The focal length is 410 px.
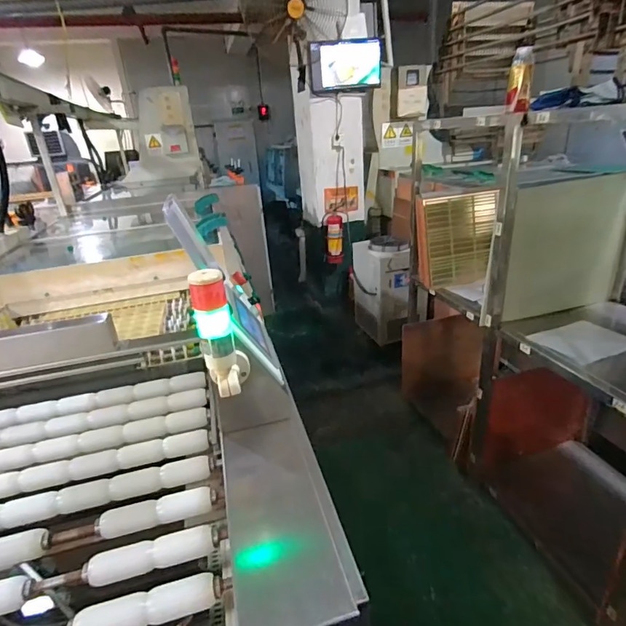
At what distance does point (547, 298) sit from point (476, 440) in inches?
26.21

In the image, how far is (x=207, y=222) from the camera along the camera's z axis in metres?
1.947

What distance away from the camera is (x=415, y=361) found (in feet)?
7.780

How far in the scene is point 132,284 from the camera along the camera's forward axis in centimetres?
171.5

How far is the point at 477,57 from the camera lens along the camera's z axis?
1.643 metres

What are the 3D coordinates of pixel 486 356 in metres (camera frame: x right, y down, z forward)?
(0.677, 0.169, 1.588)

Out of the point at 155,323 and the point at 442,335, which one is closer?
the point at 155,323

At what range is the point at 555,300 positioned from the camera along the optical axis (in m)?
1.649

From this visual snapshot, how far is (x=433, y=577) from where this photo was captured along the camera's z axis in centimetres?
152.4

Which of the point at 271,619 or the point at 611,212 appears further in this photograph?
the point at 611,212

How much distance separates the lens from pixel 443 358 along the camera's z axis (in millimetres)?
2321

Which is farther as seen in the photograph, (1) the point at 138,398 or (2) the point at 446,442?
(2) the point at 446,442

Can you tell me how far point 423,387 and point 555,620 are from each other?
1.192m

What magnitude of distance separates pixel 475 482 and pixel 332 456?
2.133ft

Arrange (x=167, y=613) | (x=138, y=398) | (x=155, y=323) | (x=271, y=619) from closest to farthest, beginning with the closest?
1. (x=271, y=619)
2. (x=167, y=613)
3. (x=138, y=398)
4. (x=155, y=323)

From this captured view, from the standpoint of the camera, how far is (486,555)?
5.203ft

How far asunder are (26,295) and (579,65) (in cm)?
205.1

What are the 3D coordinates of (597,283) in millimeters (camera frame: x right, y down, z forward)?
(1139, -118, 1626)

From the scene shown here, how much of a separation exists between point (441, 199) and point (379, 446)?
127.4 centimetres

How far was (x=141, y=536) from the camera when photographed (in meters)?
0.759

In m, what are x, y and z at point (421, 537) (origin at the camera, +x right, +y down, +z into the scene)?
(0.445, 0.924, 1.674)

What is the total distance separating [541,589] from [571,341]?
89.5 centimetres

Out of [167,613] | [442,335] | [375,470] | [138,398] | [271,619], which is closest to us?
[271,619]
